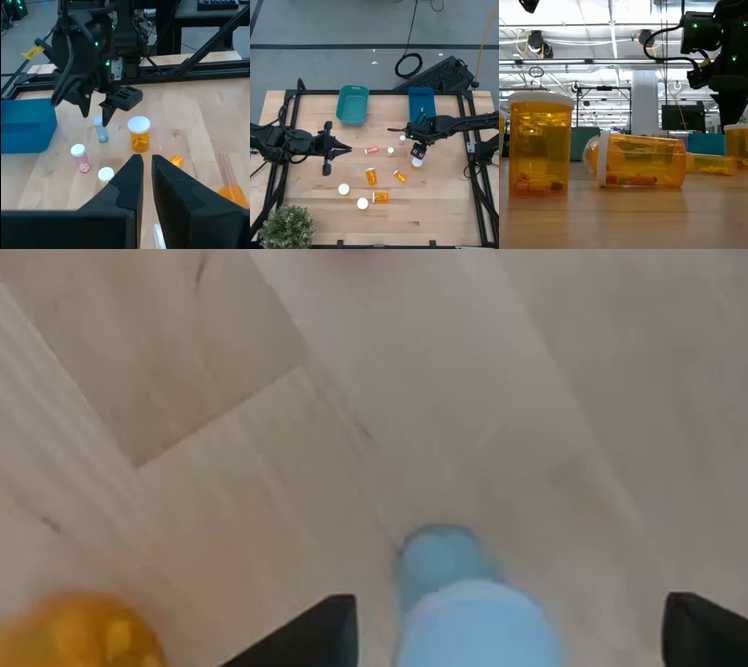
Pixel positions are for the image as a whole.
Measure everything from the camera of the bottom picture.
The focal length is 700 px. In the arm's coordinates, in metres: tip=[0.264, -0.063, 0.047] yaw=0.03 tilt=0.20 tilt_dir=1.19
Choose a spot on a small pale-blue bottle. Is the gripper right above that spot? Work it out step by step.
Small pale-blue bottle: pixel (473, 646)
Where the gripper would land: (509, 618)
Gap right in the picture: about -0.006 m
Gap up in the picture: about -0.003 m
Picture right, in the arm's axes = (cos(yaw), sin(yaw)) = (cos(0.03), sin(0.03)) = (1.000, 0.030)
Picture up, in the arm's axes = (-sin(yaw), cos(yaw)) = (-0.030, 1.000)
Move = gap right * picture right + gap up * picture up = -0.006 * (1.000, 0.030) + (-0.003) * (-0.030, 1.000) = (-0.006, -0.003) m
New position = tip + move = (0.264, -0.063) + (-0.006, -0.003) = (0.258, -0.066) m
Distance to move = sqrt((-0.006)^2 + (-0.003)^2) = 0.007 m
Lined up (within 0.02 m)? 0.007 < 0.02, so yes
